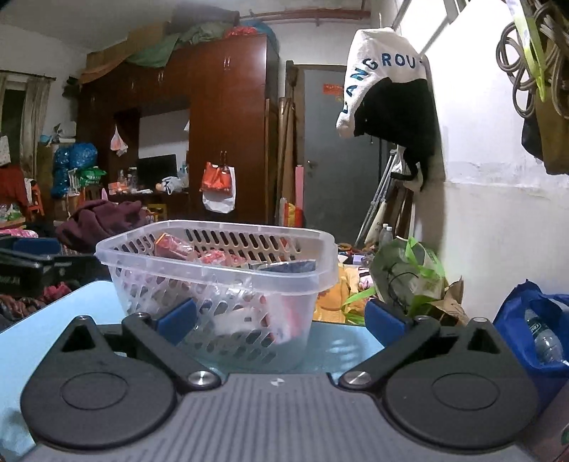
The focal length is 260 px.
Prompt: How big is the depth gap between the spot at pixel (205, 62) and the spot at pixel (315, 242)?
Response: 177 centimeters

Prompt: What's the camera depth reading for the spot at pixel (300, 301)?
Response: 24 centimeters

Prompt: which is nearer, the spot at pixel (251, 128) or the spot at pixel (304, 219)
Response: the spot at pixel (251, 128)

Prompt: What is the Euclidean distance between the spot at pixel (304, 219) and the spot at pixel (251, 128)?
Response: 105 centimeters

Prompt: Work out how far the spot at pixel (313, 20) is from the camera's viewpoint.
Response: 234 centimeters

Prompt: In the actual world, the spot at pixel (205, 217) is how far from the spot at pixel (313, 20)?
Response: 262 centimeters

